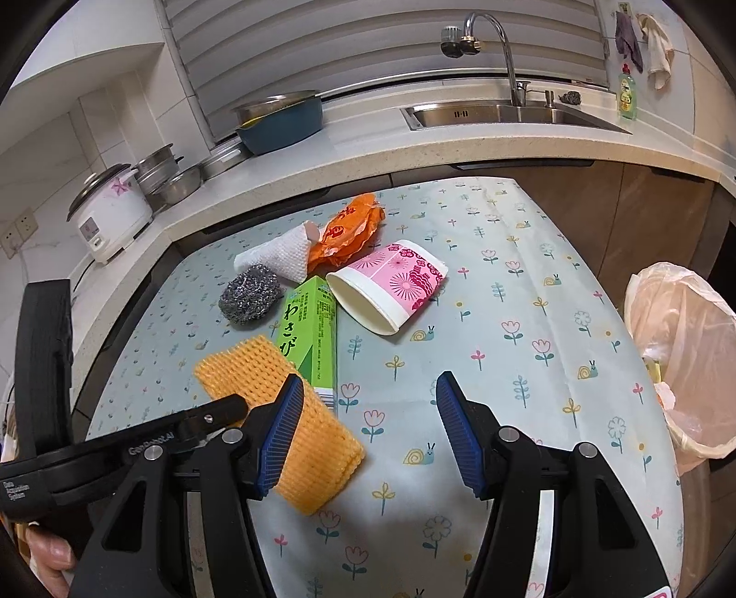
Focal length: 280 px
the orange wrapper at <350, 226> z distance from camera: 0.315 metres
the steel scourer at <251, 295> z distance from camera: 0.263 metres
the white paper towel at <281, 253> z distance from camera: 0.291 metres
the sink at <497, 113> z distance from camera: 0.688 metres
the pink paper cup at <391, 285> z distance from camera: 0.226 metres
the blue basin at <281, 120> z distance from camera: 0.606 metres
